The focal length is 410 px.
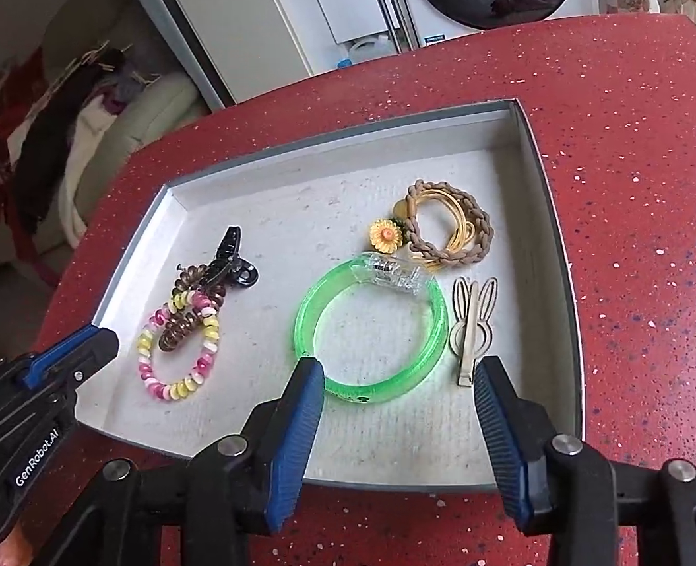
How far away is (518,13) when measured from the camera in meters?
0.935

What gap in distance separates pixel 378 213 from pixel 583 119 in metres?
0.161

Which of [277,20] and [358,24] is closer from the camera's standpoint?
[277,20]

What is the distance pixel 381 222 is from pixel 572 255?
0.103 m

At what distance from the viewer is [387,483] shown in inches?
6.11

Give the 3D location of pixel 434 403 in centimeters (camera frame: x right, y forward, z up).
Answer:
(3.6, 16.7, -5.2)

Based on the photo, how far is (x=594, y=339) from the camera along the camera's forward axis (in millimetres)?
154

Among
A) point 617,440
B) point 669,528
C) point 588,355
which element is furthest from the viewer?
point 588,355

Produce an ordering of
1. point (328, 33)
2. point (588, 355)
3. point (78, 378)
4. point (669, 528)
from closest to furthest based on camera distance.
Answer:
point (669, 528), point (588, 355), point (78, 378), point (328, 33)

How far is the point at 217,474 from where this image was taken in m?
0.073

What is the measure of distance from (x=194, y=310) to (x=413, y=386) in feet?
0.459

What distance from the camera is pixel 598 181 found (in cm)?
19.9

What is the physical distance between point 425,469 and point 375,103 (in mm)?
299

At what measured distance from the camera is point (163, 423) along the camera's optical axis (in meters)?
0.218

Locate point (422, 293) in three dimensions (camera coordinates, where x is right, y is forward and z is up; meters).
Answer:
(0.036, 0.195, -0.005)

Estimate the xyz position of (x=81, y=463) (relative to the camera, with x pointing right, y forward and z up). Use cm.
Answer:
(-20.1, 23.1, -13.3)

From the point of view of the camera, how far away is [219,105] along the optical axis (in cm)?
111.3

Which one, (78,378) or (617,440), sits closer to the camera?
(617,440)

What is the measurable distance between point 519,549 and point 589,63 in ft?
1.172

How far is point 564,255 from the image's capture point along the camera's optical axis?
0.144 metres

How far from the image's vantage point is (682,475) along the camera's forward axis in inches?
2.15

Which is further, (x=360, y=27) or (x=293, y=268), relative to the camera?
(x=360, y=27)

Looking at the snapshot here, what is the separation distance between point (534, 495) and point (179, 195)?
342 mm
